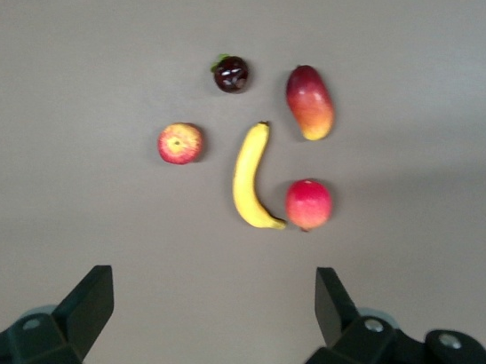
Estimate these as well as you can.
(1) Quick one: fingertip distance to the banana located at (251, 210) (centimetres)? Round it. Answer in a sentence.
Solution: From the end effector fingertips to the banana located at (251, 210) it is 43 centimetres.
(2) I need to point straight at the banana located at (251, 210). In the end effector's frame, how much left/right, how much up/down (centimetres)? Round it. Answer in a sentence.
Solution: In the tool frame, pointing the fingers straight at the banana located at (251, 210) calls for a shift of 4 centimetres right and 7 centimetres down.
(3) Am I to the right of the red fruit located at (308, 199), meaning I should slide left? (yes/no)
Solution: no
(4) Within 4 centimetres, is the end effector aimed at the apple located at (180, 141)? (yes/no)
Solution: no
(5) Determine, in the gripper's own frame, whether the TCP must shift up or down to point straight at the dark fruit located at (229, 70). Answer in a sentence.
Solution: In the end effector's frame, pointing straight at the dark fruit located at (229, 70) requires the gripper to move up.
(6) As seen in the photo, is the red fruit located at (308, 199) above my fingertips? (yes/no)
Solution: Yes.
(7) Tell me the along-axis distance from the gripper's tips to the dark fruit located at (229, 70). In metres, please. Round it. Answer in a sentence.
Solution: The along-axis distance from the fingertips to the dark fruit located at (229, 70) works out to 0.41 metres.
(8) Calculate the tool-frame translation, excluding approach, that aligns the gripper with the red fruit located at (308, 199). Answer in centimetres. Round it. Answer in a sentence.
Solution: Aligning the claw with the red fruit located at (308, 199) in gripper coordinates takes 13 centimetres right and 4 centimetres down.
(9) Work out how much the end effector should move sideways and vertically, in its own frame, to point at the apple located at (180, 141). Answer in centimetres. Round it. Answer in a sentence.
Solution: The in-plane displacement from the gripper axis to the apple located at (180, 141) amounts to 8 centimetres left and 5 centimetres up.
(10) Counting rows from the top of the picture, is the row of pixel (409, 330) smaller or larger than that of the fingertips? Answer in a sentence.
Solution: The row number is larger for pixel (409, 330).
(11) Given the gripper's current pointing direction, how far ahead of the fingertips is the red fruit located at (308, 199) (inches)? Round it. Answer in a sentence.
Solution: In the pointing direction, the distance still to close between the jaws and the red fruit located at (308, 199) is 15 inches.
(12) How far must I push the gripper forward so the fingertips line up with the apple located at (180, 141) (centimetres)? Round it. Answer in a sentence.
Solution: Depth-wise, along the approach, the apple located at (180, 141) lies in front of the fingers by 41 centimetres.
